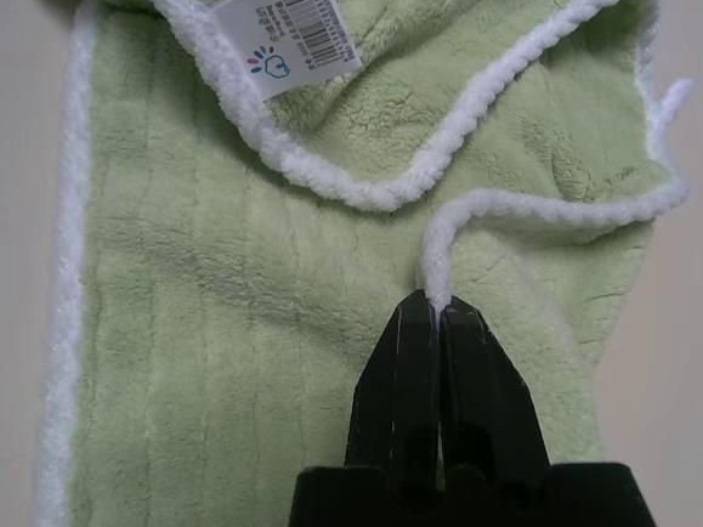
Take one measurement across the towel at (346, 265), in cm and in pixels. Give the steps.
Physical span ≈ 16.8 cm
Opposite edges: (58, 265), (638, 265)
Span in the image = 638 − 58 = 580 px
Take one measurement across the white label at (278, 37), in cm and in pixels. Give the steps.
Physical span ≈ 2.5 cm
Opposite edges: (238, 54), (340, 13)
Span in the image = √((340 − 238)² + (54 − 13)²) = 110 px
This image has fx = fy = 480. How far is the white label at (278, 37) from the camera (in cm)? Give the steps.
Distance from the camera = focal length × physical span / span in the image = 480 × 2.5 / 110 = 10.9 cm
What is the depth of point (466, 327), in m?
0.101
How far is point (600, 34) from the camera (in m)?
0.194
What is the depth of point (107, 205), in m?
0.117
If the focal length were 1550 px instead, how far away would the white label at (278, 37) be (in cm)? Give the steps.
Distance from the camera = focal length × physical span / span in the image = 1550 × 2.5 / 110 = 35.2 cm
